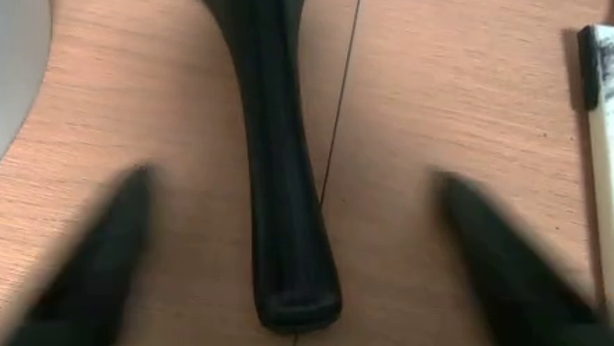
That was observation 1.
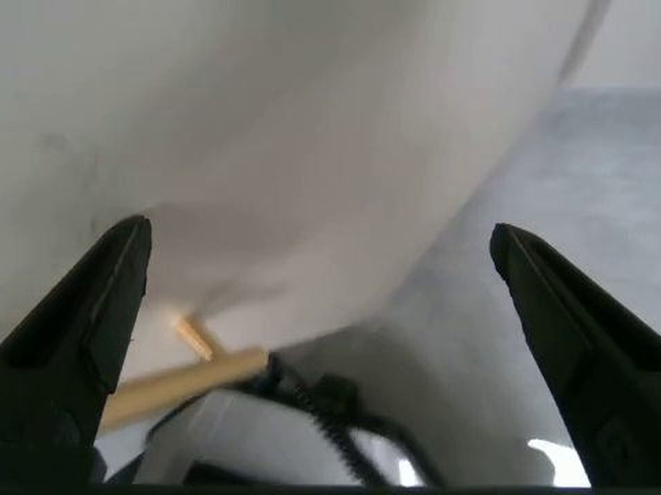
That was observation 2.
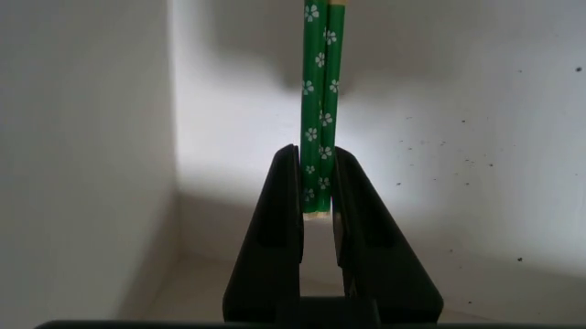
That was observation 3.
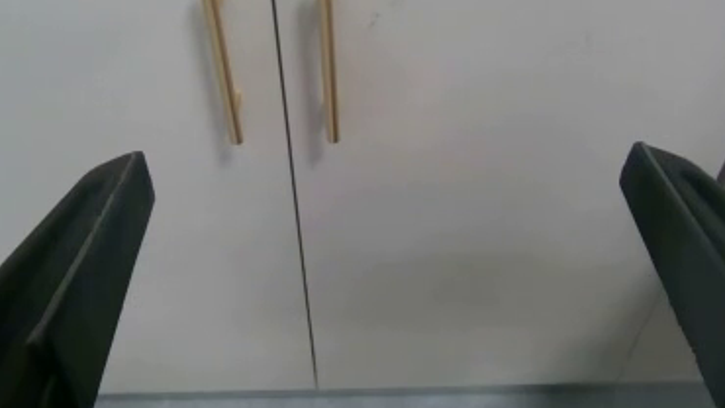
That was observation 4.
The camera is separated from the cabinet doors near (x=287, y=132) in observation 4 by 536 millimeters.
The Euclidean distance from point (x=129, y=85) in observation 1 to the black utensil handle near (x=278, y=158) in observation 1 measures 58 millimeters.
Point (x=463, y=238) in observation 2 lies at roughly 713 millimeters from the camera.
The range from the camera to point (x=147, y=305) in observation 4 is 684 millimeters.
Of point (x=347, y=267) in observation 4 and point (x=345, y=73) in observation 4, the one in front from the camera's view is point (x=345, y=73) in observation 4.
